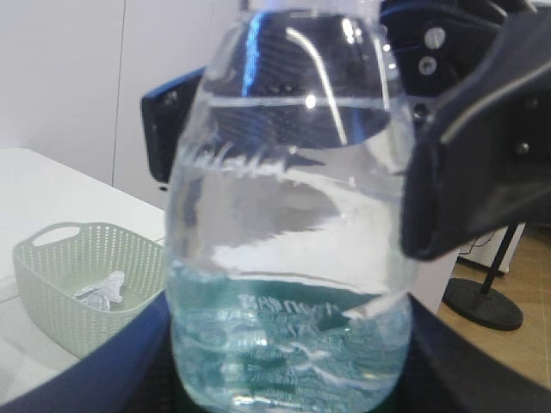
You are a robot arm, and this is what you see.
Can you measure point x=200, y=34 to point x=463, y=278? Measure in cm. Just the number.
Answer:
196.4
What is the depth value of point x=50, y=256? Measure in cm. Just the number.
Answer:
57.5
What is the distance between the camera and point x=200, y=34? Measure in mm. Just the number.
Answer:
1457
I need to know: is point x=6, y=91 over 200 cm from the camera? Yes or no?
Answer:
No
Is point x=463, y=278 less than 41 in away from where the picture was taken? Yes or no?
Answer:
No
